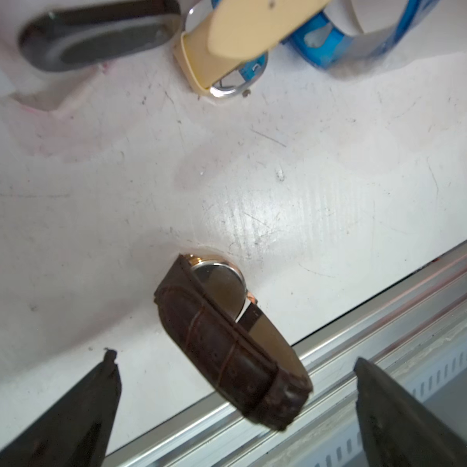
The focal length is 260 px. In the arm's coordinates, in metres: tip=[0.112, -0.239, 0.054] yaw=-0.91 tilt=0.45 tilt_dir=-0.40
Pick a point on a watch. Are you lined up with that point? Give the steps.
Watch: at (223, 327)
Where the gripper would land: (233, 377)
Offset right in the picture ≈ -0.003 m
Offset up in the picture ≈ 0.020 m
Picture right, in the arm's axes = (cos(yaw), sin(yaw)) = (cos(-0.91), sin(-0.91)) = (0.614, -0.790)
Picture up, in the arm's axes = (-sin(yaw), cos(yaw)) = (0.790, 0.614)
Move = offset right × picture right + offset up × picture up = -0.003 × (0.614, -0.790) + 0.020 × (0.790, 0.614) = (0.014, 0.015) m
Target = tip + move = (0.112, -0.239) + (0.014, 0.015) = (0.126, -0.224) m
Distance to move = √(0.014² + 0.015²) = 0.021 m
Lined up (within 0.02 m)? 0.021 ≥ 0.02, so no
